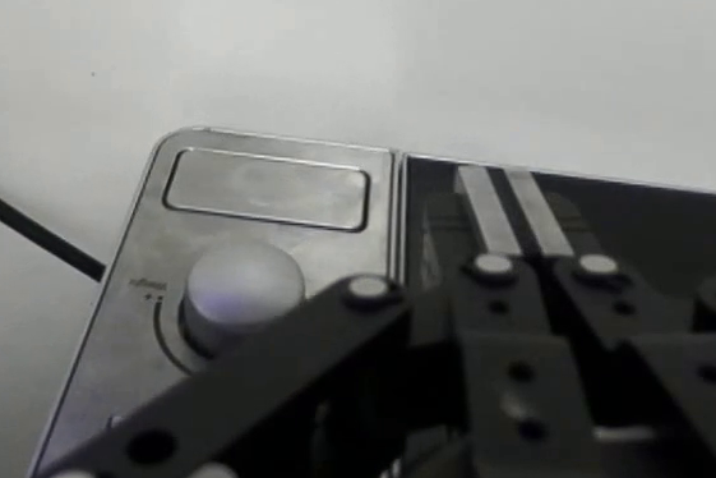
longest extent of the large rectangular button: 2.4 inches
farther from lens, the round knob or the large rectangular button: the large rectangular button
